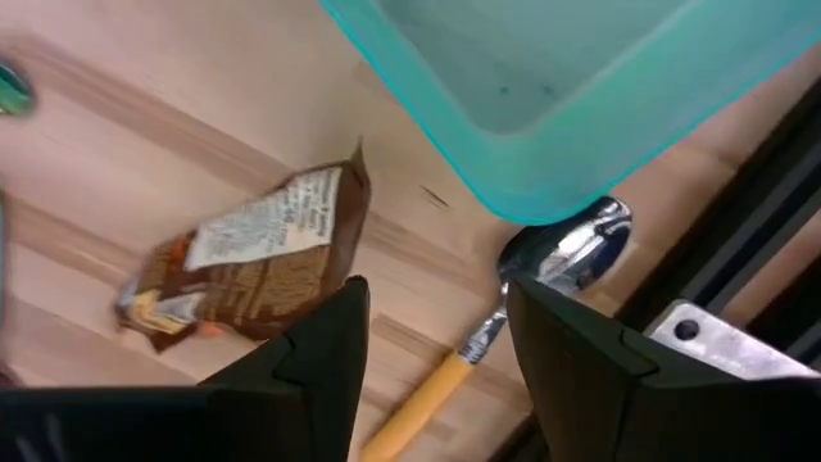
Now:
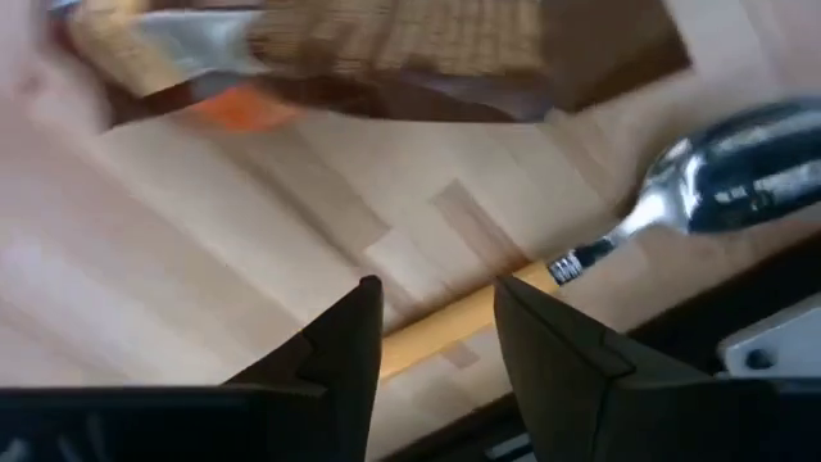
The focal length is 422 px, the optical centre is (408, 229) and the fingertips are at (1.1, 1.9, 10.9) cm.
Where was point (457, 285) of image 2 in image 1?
[413, 378]
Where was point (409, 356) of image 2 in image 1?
[401, 440]
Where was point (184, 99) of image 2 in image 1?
[192, 329]
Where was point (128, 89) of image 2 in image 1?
[164, 331]
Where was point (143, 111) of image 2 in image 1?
[175, 339]
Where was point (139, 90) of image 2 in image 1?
[169, 331]
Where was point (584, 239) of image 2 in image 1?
[480, 325]
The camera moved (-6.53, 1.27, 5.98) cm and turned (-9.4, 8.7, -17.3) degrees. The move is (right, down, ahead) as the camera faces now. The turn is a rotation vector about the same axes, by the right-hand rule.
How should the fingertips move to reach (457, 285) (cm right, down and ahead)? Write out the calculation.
In image 1: (413, 378)
Lens distortion: small
Corrected for the turn = (413, 378) rotated by (9.4, -8.7, 17.3) degrees = (317, 292)
Disparity in x = 317 - 457 = -140 px
Pixels from centre = 317 - 408 = -91 px
Depth = (focal length * move right - pixels from centre * move ahead) / disparity = (422 * (-6.53) - (-91) * 5.98) / (-140) = (-2755.66 - (-544.18)) / (-140) = -2211.48 / (-140) = 15.8 cm
Right of the camera = (x - centre x) * depth / focal length = (457 - 408) * 15.8 / 422 = 1.8 cm
Down from the camera = (y - centre y) * depth / focal length = (285 - 229) * 15.8 / 422 = 2.1 cm
From the fingertips = (right, down, depth) - fingertips = (1.8, 2.1, 15.8) - (1.1, 1.9, 10.9) = (0.7, 0.2, 4.9) cm
Between the fingers? no
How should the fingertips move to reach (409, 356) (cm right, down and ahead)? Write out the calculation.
In image 1: (401, 440)
Lens distortion: small
Corrected for the turn = (401, 440) rotated by (9.4, -8.7, 17.3) degrees = (289, 344)
Disparity in x = 289 - 409 = -120 px
Pixels from centre = 289 - 408 = -119 px
Depth = (focal length * move right - pixels from centre * move ahead) / disparity = (422 * (-6.53) - (-119) * 5.98) / (-120) = (-2755.66 - (-711.62)) / (-120) = -2044.04 / (-120) = 17.0 cm
Right of the camera = (x - centre x) * depth / focal length = (409 - 408) * 17.0 / 422 = 0.0 cm
Down from the camera = (y - centre y) * depth / focal length = (356 - 229) * 17.0 / 422 = 5.1 cm
From the fingertips = (right, down, depth) - fingertips = (0.0, 5.1, 17.0) - (1.1, 1.9, 10.9) = (-1.1, 3.2, 6.1) cm
Between the fingers? no
